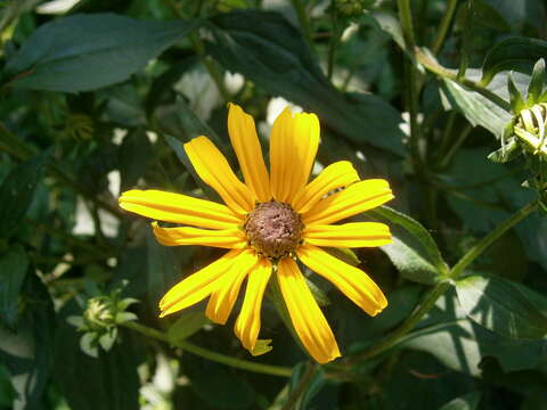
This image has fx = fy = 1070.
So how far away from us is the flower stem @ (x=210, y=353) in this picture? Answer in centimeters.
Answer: Roughly 28.2 cm.
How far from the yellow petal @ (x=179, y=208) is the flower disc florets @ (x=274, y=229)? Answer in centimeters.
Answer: They're about 2.3 cm apart.
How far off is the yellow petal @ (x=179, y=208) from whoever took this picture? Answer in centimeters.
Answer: Looks like 24.3 cm.
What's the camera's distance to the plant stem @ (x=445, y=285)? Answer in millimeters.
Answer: Approximately 257 mm.
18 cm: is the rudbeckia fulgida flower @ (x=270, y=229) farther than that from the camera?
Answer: yes
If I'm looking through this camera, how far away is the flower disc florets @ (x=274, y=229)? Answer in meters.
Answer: The flower disc florets @ (x=274, y=229) sits about 0.250 m away.
